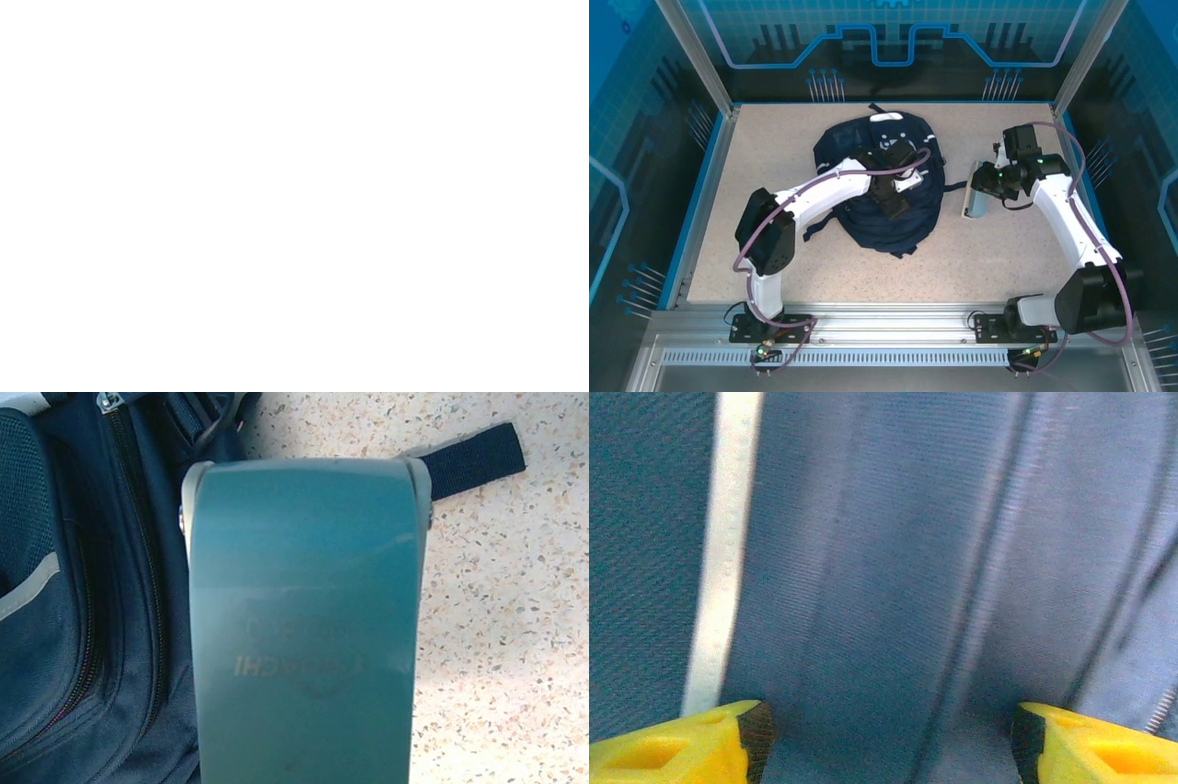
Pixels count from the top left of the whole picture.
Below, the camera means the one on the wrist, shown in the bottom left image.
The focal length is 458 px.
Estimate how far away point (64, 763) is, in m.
0.223
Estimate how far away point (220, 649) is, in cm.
6.5
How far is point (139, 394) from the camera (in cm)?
21.2
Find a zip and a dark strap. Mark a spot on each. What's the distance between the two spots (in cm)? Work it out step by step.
Zip: pixel (157, 599), depth ≈ 21.5 cm
Dark strap: pixel (471, 459), depth ≈ 22.7 cm
Difference across the image ≈ 16.9 cm
Depth difference = 22.7 − 21.5 = 1.2 cm
Distance = √(difference across the image² + depth difference²) = √(16.9² + 1.2²) = 16.9 cm
